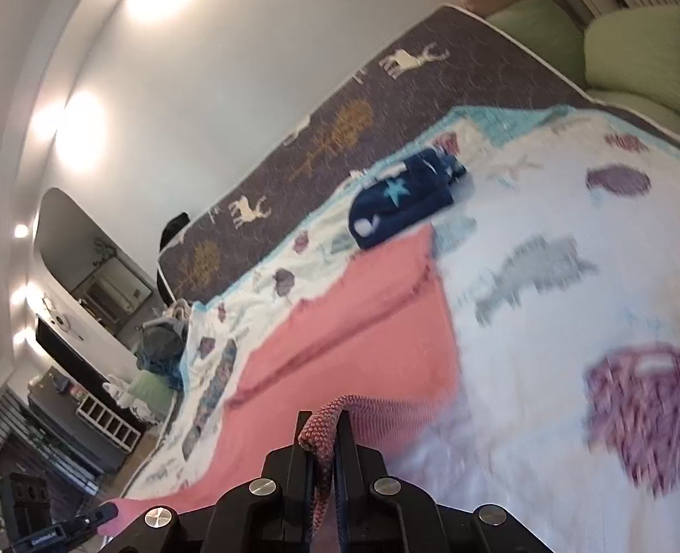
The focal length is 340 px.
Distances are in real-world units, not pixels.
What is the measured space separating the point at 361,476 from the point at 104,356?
12.334 ft

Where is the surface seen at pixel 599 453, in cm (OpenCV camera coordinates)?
(13.9, 8.4, 11.9)

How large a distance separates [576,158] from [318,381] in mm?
533

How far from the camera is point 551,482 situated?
0.127 metres

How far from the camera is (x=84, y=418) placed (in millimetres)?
3155

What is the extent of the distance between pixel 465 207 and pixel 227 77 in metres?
1.408

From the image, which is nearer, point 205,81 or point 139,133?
point 205,81

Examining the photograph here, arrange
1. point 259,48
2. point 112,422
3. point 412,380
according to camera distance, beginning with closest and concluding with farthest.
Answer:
point 412,380 → point 259,48 → point 112,422

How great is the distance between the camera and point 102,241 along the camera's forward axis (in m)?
3.393

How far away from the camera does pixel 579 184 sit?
0.380 metres

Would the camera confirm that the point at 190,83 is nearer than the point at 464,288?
No

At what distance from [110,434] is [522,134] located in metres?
4.843

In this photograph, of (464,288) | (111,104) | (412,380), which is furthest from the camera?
(111,104)

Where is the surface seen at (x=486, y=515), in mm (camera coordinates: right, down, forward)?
(36, 54, 59)

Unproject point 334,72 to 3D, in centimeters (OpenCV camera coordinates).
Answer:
(-1.4, -89.9, 128.3)

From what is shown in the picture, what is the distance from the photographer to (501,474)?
0.151 m

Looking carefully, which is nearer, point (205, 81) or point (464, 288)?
point (464, 288)

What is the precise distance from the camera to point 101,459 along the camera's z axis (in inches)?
121.18

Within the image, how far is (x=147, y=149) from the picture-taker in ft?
5.223

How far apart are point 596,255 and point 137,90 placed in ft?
6.696

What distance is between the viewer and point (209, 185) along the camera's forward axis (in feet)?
5.394

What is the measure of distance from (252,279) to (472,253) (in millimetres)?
1062

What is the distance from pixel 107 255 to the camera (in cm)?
354.6
